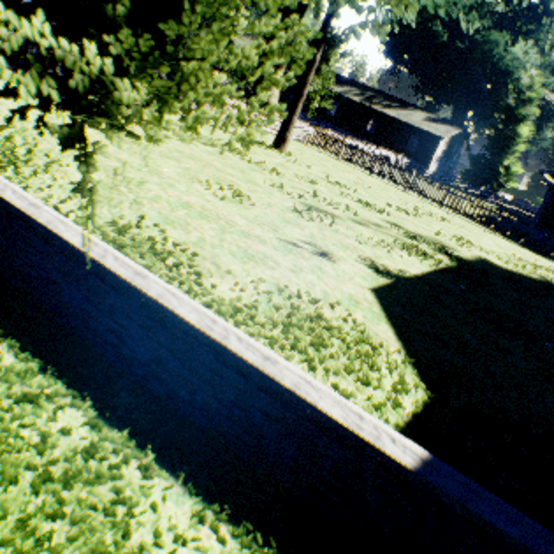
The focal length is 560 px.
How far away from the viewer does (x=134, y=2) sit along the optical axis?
12.7ft

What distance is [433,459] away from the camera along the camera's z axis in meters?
4.29

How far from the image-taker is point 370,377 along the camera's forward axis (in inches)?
281

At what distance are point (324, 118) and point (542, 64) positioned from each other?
1212 inches

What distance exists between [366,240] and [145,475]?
1141cm

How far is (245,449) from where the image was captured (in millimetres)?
5011

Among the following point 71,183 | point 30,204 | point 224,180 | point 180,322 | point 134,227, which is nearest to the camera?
point 180,322

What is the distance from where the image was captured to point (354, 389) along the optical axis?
6.87m

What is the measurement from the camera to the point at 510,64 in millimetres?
58425

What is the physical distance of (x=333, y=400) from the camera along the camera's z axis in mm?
4642

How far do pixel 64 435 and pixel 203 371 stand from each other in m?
1.09

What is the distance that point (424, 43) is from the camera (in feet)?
202

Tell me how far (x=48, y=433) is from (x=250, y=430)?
145 cm

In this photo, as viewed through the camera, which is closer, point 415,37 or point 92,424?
point 92,424

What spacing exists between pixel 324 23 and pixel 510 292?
15425 millimetres

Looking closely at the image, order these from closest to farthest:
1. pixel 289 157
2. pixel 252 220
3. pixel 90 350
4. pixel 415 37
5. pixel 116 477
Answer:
pixel 116 477 < pixel 90 350 < pixel 252 220 < pixel 289 157 < pixel 415 37

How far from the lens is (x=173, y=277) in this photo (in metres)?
7.88

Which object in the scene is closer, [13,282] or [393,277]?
[13,282]

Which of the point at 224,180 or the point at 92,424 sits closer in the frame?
the point at 92,424

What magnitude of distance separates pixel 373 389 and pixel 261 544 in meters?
3.07

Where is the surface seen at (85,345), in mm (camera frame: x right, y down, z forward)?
(-1681, 573, 5709)

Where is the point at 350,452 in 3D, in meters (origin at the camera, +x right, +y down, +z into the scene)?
(0.60, 1.32, 4.51)

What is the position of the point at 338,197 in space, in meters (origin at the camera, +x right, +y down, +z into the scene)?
(2.29, -2.91, 20.19)
